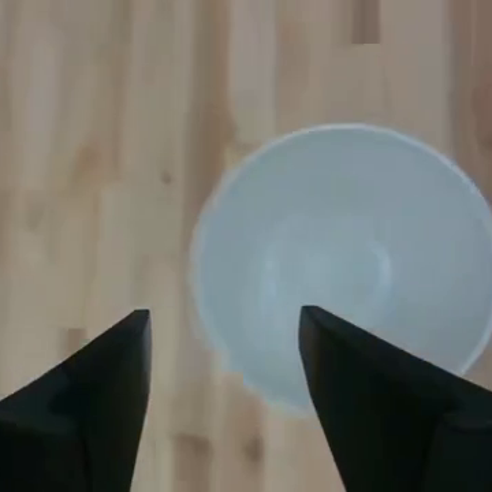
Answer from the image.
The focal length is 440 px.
the white bowl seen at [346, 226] from gripper fingertips: 27 centimetres
